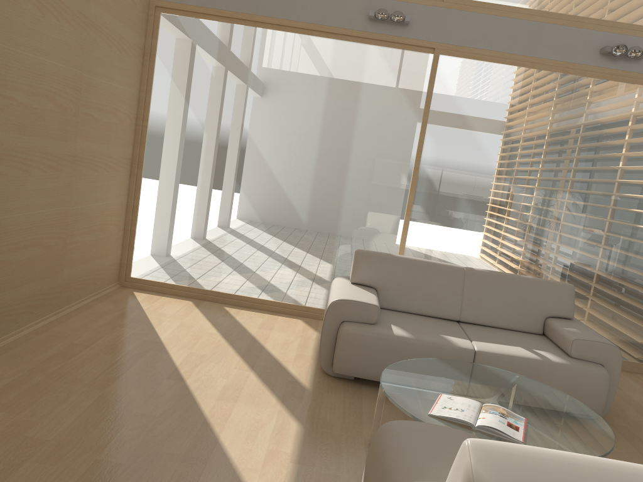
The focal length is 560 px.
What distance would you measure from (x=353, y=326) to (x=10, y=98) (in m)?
2.56

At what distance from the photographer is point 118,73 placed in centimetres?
468

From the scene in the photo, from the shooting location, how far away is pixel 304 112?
5.16 meters

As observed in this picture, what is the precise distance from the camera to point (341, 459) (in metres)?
2.85

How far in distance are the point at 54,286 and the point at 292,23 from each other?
3013mm

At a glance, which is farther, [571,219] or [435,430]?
[571,219]

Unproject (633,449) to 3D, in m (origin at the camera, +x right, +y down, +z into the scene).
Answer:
(1.99, 1.32, 3.54)

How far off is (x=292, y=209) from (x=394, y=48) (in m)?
1.74

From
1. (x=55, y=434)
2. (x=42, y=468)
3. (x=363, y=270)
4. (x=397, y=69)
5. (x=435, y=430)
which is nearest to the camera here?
(x=435, y=430)

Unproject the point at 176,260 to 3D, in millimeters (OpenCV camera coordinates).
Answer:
(-1402, 192, 5395)

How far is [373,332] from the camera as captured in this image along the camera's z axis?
12.4ft

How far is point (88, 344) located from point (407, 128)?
324 centimetres

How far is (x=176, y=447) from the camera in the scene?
8.91ft

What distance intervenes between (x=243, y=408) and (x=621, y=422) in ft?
8.85

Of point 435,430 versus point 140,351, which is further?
point 140,351

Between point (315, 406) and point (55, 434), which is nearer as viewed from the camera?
point (55, 434)

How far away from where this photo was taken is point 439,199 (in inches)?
203

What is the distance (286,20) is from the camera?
503cm

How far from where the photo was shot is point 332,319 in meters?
3.89

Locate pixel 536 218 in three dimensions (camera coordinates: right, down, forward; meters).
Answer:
(1.99, -0.21, 5.14)

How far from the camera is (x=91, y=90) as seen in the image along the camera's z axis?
14.0 ft

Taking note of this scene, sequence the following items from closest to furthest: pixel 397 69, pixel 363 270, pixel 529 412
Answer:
pixel 529 412
pixel 363 270
pixel 397 69

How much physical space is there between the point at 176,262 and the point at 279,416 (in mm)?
2600
